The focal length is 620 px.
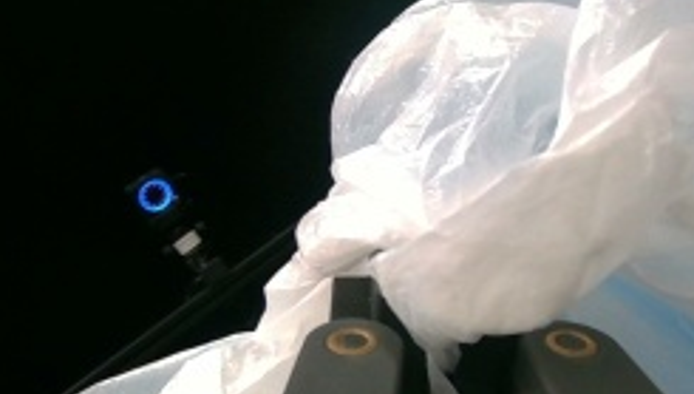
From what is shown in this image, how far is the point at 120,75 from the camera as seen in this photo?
97.9 centimetres

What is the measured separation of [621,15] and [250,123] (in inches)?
39.43

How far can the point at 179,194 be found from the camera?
1.031 meters

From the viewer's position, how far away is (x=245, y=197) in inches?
42.59

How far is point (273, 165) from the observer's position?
1095mm

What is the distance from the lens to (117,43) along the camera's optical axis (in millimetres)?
972

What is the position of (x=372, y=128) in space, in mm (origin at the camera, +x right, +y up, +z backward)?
(6, 16, -148)

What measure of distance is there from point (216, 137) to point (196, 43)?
0.515 feet

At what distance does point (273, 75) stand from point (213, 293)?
0.389m

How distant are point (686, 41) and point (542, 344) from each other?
0.161 feet

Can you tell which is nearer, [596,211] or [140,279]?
[596,211]

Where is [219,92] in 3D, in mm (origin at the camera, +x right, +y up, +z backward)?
(-215, 177, -1045)

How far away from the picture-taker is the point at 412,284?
85 mm

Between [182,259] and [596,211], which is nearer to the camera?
[596,211]

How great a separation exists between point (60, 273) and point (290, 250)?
0.372 metres

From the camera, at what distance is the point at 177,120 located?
1.022m

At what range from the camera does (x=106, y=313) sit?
0.986 metres

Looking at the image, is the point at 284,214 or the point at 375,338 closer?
the point at 375,338

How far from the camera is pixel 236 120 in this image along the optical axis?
106.1cm

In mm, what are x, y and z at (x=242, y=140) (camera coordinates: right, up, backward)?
(-180, 98, -1068)
